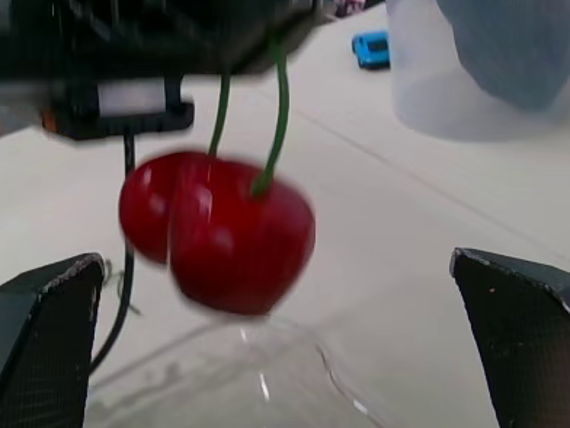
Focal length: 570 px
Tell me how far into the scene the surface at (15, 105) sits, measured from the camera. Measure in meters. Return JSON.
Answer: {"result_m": 0.133}
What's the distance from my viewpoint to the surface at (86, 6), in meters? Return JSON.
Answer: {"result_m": 0.122}
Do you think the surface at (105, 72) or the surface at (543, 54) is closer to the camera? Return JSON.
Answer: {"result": "surface at (105, 72)"}
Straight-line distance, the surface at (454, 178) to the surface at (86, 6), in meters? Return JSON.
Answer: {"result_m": 0.377}
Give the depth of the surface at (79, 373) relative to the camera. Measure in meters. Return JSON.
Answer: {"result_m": 0.083}
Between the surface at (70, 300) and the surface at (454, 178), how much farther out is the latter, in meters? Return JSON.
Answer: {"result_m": 0.375}
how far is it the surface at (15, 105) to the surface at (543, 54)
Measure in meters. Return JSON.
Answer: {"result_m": 0.434}
